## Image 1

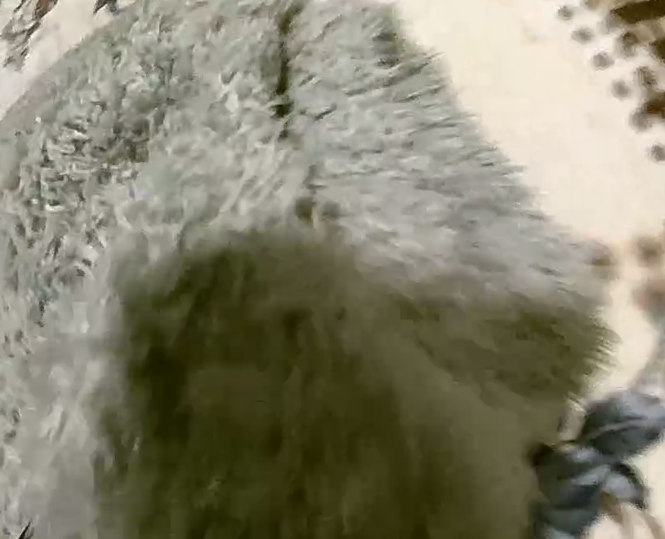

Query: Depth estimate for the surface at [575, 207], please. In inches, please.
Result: 8.4
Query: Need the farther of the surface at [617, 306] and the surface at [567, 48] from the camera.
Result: surface at [567, 48]
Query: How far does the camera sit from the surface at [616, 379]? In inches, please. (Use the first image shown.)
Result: 7.4
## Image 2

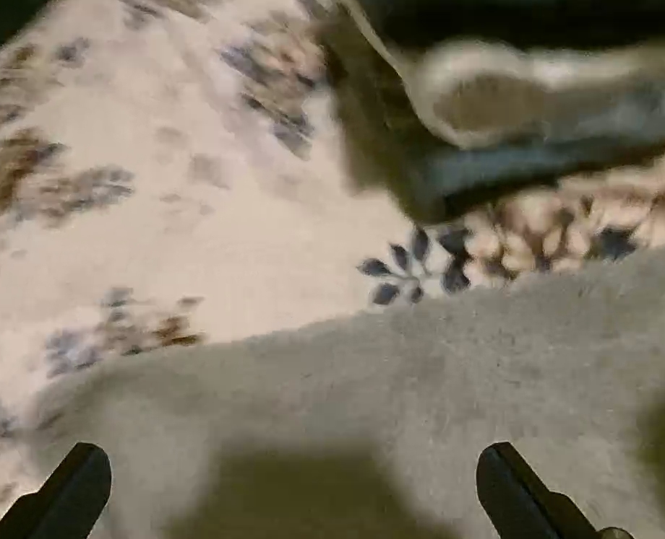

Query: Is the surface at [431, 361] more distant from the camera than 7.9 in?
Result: Yep.
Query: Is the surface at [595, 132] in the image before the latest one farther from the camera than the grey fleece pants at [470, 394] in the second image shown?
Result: Nope.
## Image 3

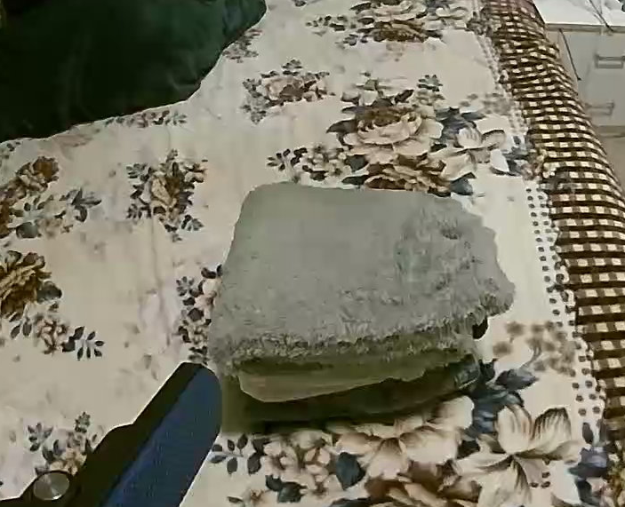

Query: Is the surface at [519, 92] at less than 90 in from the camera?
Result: Yep.
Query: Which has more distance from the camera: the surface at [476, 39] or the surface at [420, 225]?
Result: surface at [476, 39]
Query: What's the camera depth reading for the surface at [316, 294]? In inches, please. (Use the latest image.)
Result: 21.9
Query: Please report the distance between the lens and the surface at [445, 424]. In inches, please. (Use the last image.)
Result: 25.5
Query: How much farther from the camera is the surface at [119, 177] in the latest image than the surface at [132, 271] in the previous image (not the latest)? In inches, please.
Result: 28.7
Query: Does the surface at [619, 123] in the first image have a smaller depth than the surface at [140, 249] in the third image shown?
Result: Yep.
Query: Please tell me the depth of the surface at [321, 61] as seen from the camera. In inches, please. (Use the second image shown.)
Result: 14.3
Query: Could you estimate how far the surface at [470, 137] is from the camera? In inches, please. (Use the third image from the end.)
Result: 9.4
